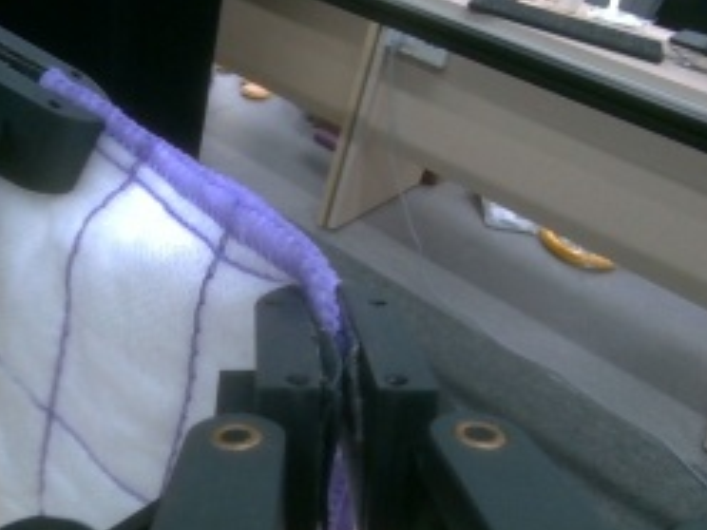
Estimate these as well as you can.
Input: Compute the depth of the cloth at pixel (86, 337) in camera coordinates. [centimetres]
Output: 13.1 centimetres.
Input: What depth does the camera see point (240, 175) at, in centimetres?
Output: 204.3 centimetres.
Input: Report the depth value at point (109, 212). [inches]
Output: 4.9 inches.
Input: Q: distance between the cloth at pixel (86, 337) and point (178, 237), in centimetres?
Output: 3.6 centimetres.
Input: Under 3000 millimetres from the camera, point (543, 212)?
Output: Yep.
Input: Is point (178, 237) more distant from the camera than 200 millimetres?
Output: Nope.
